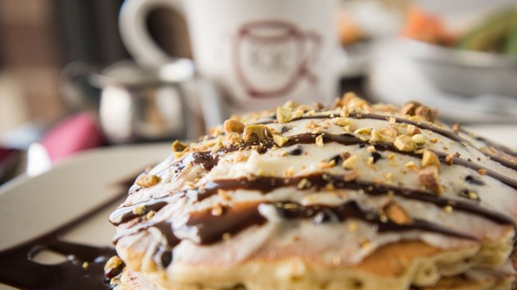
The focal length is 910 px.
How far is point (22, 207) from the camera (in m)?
0.371
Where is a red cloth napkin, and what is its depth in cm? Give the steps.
Pixel: (73, 136)
Edge pixels: (46, 149), (96, 125)
Size in the image = √((96 - 46)² + (149 - 125)²) = 55 px
Real size ≈ 3.0 cm
Depth = focal length · real size / size in the image = 910 · 3.0 / 55 = 49.6 cm
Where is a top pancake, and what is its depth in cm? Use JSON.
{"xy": [330, 205], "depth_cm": 28.4}
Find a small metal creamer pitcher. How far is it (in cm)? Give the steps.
Pixel: (135, 99)
Edge pixels: (62, 85), (191, 112)
Size in the image = √((191 - 62)² + (112 - 85)²) = 132 px
Real size ≈ 7.1 cm
Depth = focal length · real size / size in the image = 910 · 7.1 / 132 = 48.9 cm
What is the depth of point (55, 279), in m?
0.329
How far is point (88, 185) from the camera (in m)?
0.399
